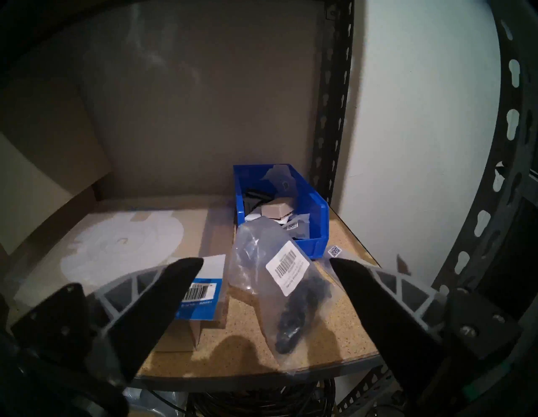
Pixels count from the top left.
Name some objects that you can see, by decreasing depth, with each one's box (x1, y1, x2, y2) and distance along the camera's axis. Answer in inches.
black cable coil: [187, 379, 335, 417], 13.6 in
clear plastic bag: [261, 164, 298, 198], 13.1 in
small beige box: [261, 197, 294, 219], 11.3 in
blue plastic bin: [233, 164, 329, 259], 10.7 in
clear plastic bag: [282, 213, 310, 239], 10.1 in
clear plastic bag: [317, 244, 378, 290], 9.7 in
cardboard box: [13, 196, 234, 351], 8.2 in
clear plastic bag: [228, 217, 342, 365], 6.3 in
blue and white package: [175, 255, 225, 320], 5.3 in

